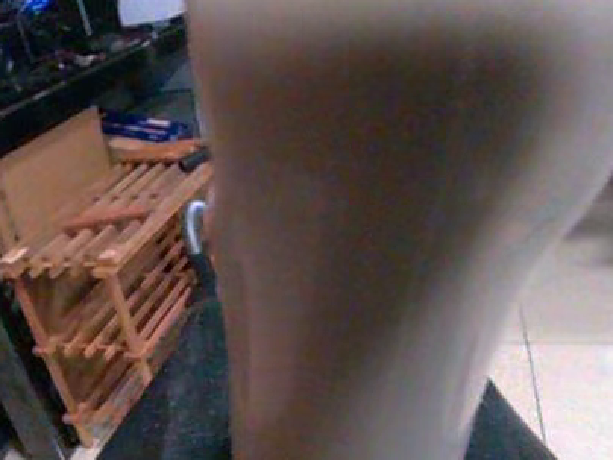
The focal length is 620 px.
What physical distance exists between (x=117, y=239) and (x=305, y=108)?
3.329 ft

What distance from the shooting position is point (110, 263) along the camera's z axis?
958 millimetres

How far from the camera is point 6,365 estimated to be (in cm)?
105.3

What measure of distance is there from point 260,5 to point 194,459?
1.59 inches

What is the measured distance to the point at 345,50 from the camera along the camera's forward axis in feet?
0.164

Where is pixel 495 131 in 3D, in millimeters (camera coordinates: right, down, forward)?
(15, -8, 52)

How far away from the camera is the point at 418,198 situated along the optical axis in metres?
0.052

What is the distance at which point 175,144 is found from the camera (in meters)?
1.355

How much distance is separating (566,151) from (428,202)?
0.013 meters

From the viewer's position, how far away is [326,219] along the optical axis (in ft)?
0.178

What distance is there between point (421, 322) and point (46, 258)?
1.054m

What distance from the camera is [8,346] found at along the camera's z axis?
103.3 centimetres

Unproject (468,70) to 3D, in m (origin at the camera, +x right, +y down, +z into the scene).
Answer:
(0.013, -0.012, 0.051)

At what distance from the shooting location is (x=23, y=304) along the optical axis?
3.392 feet

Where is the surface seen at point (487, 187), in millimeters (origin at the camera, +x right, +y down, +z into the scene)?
(15, -3, 53)

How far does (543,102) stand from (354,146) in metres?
0.016

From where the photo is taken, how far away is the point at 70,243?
1037 mm
